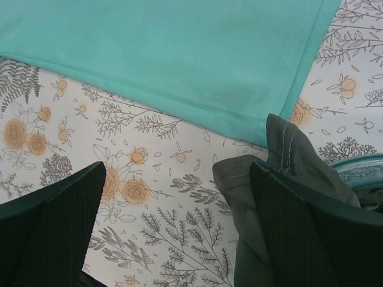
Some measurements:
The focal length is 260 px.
left/right distance from the fingertips to the dark grey t-shirt @ x=238, y=182
Answer: right: 0.039 m
From this vantage point, how far off is the dark grey t-shirt @ x=238, y=182?
Answer: 0.159 m
